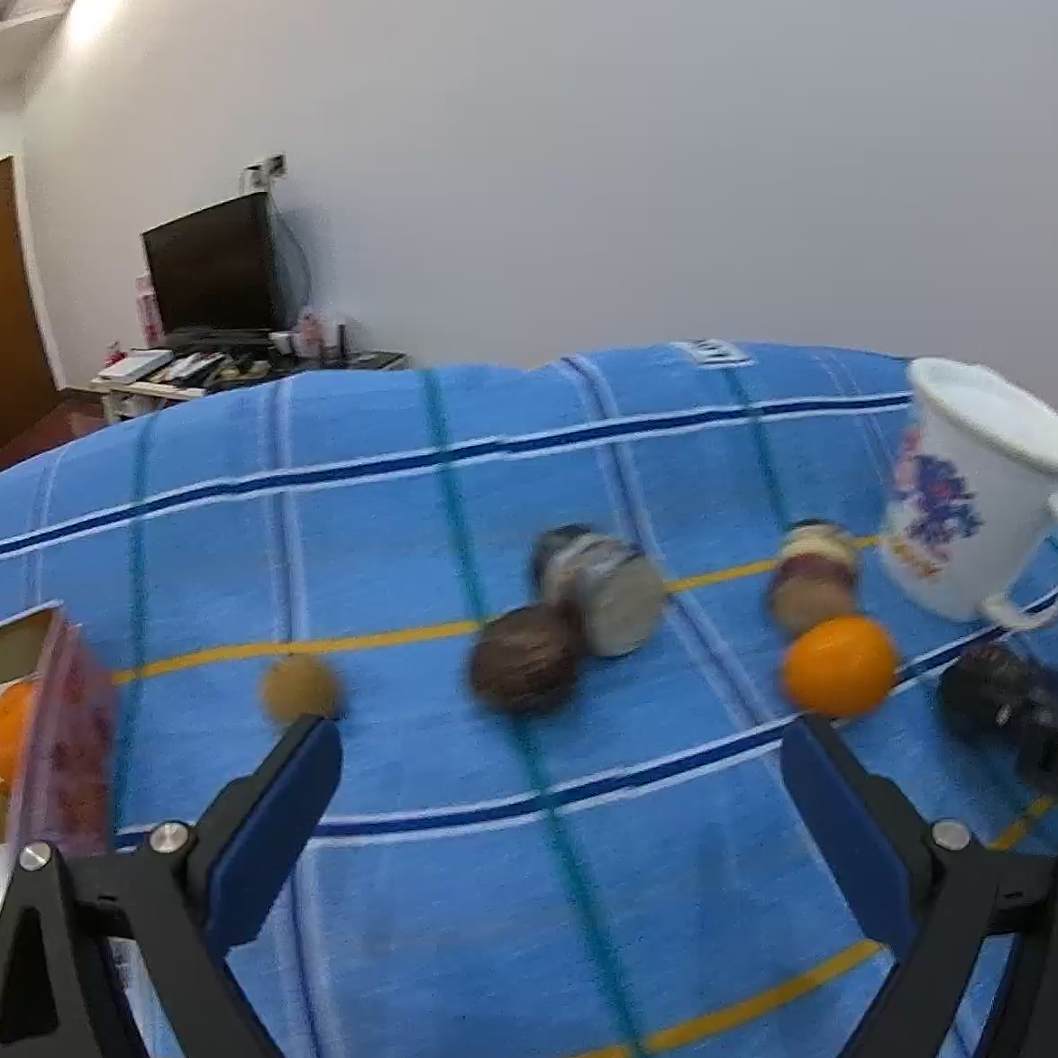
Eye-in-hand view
Question: Which side of the dark brown fruit at (524, 670) is the inner side, facing the small tan fruit at (297, 688), in the image, right or left?
Answer: Left.

Question: For a viewer looking at a mirror reflection of this photo, which item sits on the left-hand side, the small tan fruit at (297, 688) or the dark brown fruit at (524, 670)?
Answer: The dark brown fruit.

